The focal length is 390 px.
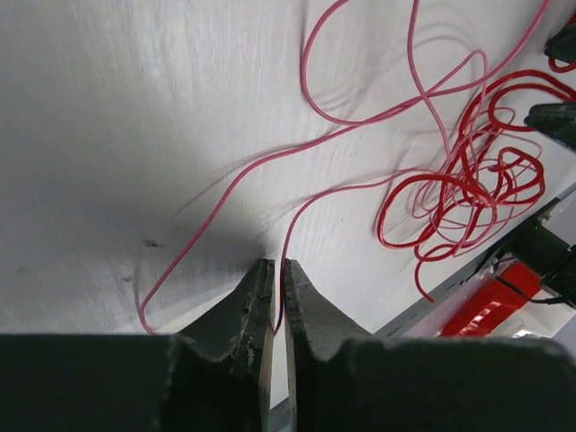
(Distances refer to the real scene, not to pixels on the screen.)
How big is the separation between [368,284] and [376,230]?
0.066m

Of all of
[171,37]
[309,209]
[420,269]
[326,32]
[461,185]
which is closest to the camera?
[171,37]

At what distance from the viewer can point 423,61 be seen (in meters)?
0.130

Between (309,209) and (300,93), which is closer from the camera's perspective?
(300,93)

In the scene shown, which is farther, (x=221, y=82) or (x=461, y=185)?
(x=461, y=185)

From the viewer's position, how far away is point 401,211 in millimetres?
206

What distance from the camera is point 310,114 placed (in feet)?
0.367

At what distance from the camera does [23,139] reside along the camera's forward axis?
0.068 m

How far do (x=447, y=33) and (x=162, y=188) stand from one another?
104 mm

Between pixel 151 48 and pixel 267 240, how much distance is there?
0.083 meters

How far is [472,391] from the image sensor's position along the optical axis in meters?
0.030

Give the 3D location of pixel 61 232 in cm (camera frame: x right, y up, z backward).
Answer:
(-5.0, -0.4, -8.5)

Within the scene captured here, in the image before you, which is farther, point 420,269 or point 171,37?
point 420,269

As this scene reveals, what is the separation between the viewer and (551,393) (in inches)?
1.18

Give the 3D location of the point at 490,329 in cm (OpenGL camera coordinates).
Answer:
(46.7, -26.3, -90.0)

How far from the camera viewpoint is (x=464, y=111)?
0.175 meters

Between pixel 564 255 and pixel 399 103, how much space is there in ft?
1.841

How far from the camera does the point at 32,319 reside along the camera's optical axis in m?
0.096

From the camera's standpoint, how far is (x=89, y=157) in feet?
0.255

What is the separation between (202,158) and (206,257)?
1.56 inches

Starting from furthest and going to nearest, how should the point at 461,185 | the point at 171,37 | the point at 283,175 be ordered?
the point at 461,185 > the point at 283,175 > the point at 171,37

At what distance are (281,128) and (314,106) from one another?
1.1cm

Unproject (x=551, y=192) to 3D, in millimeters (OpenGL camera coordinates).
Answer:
(362, 33, -537)
